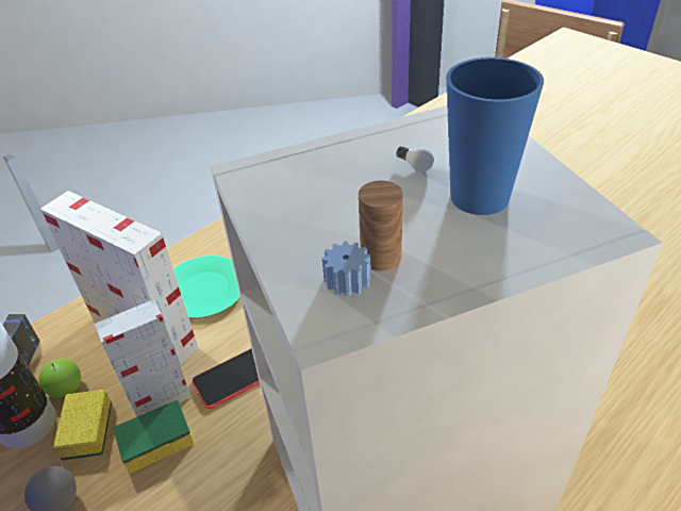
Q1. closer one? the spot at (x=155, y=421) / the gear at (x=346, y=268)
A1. gear at (x=346, y=268)

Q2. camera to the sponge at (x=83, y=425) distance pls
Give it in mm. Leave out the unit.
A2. 942

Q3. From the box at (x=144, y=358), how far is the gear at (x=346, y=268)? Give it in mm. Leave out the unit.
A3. 556

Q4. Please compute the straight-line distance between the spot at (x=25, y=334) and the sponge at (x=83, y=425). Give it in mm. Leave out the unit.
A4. 235

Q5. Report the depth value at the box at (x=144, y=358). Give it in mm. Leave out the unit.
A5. 911

